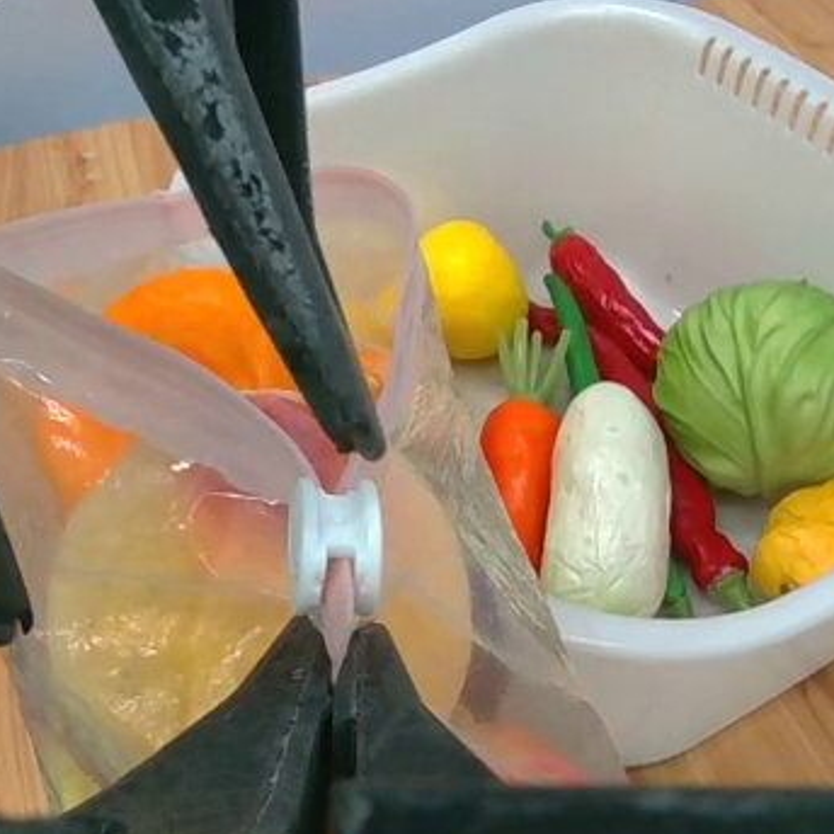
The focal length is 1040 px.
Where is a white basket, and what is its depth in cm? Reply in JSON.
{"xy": [609, 117], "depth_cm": 54.2}
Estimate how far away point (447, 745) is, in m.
0.095
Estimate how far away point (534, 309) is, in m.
0.571
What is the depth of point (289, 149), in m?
0.124
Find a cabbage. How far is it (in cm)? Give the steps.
Location: (774, 396)
Edges: (742, 285), (804, 484)
Apparent size = √((804 − 742)² + (484 − 285)²) = 208 px
Real size ≈ 9.1 cm
Distance = focal length × real size / apparent size = 1040 × 9.1 / 208 = 45.5 cm
